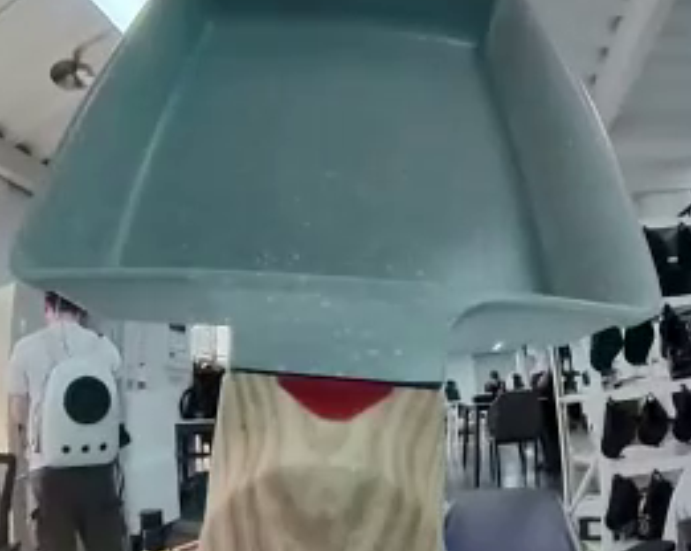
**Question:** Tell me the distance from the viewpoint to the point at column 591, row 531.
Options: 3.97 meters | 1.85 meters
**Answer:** 1.85 meters

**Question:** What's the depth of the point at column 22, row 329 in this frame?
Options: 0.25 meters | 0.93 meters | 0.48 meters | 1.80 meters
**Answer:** 1.80 meters

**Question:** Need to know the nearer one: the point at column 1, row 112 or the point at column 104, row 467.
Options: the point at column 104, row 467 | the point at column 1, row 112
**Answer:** the point at column 104, row 467

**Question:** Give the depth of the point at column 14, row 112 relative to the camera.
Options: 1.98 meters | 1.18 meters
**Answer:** 1.98 meters

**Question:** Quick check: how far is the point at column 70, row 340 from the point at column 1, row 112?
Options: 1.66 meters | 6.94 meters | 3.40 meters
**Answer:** 1.66 meters

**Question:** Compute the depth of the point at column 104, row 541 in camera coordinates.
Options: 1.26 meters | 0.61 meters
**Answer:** 1.26 meters

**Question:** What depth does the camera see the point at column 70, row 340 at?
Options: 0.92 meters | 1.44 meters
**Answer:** 1.44 meters

